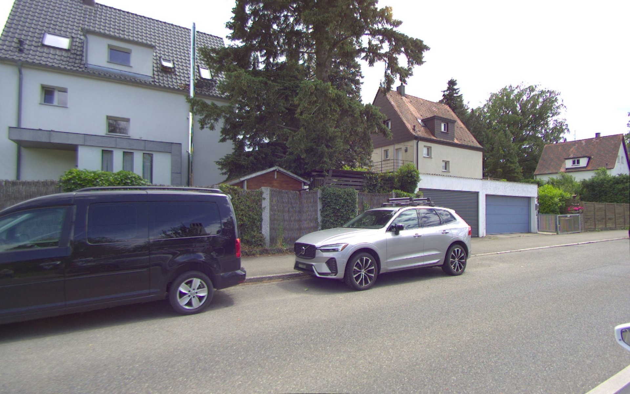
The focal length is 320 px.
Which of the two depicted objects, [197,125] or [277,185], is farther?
[197,125]

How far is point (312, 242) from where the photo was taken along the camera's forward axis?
632 cm

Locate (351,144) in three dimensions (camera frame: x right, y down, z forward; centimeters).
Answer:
(240, -373, 2270)

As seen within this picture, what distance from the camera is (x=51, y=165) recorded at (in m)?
13.6

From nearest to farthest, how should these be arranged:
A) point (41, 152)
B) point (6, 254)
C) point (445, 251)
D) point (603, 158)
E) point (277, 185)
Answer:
point (6, 254) → point (445, 251) → point (277, 185) → point (41, 152) → point (603, 158)

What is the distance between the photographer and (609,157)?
144ft

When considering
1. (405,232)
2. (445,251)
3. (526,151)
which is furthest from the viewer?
(526,151)

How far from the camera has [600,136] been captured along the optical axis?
46.8 meters

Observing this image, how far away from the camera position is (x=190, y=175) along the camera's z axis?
16.4 meters

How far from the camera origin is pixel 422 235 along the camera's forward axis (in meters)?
7.25

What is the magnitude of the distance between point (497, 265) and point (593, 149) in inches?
2038

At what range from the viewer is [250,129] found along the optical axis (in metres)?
13.7

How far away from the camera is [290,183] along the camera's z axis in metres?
12.8

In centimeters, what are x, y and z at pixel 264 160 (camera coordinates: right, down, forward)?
(-238, -166, 1451)

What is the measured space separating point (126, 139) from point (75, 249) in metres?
10.7

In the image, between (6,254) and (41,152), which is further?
(41,152)

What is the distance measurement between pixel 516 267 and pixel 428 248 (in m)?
2.80

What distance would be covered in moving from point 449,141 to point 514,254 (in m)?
18.6

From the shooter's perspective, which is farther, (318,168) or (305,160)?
(305,160)

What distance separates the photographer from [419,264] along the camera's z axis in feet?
23.9

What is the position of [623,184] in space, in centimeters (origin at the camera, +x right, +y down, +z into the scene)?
(3102, -145, 3277)

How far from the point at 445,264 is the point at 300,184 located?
691 centimetres

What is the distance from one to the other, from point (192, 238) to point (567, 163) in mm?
57695
